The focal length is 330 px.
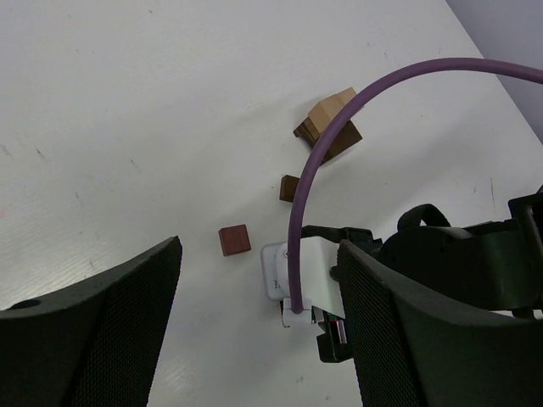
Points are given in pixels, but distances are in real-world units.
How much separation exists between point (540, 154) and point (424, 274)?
70.4cm

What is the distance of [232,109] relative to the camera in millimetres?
422

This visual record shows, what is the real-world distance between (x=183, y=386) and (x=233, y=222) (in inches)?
6.83

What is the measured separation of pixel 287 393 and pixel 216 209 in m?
0.214

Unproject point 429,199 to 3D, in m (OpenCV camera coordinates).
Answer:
(0.249, -0.009, 0.517)

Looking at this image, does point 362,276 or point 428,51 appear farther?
point 428,51

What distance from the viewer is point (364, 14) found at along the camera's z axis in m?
0.573

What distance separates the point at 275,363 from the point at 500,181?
526 mm

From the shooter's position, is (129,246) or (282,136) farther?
(282,136)

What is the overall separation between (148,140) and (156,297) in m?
0.288

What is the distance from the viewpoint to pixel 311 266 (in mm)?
230

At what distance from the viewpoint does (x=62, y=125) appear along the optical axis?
339 millimetres

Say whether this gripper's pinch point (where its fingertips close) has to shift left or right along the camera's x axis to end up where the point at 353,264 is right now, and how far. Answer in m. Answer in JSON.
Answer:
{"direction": "right", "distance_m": 0.036}

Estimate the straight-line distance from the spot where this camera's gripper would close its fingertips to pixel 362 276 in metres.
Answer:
0.055

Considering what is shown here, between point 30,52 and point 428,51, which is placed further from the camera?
point 428,51

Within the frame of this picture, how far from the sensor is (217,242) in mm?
370

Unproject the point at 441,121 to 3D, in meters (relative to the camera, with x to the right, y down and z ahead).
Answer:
(0.301, -0.147, 0.579)

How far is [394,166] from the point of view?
19.90 inches

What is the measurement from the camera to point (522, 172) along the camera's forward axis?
24.92 inches

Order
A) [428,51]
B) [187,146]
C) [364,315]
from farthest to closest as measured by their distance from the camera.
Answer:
1. [428,51]
2. [187,146]
3. [364,315]

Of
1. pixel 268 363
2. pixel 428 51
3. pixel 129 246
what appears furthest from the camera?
pixel 428 51

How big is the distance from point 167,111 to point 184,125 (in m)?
0.025

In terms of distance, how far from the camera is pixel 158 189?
36.0 centimetres

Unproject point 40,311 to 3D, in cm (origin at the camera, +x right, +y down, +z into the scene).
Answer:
(-4.8, 2.2, 6.9)

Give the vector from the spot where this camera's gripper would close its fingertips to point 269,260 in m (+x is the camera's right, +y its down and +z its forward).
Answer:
(0.005, 0.021, 0.085)

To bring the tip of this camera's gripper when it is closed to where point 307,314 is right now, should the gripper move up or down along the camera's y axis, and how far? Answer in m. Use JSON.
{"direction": "down", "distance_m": 0.052}

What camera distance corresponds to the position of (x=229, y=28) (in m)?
0.454
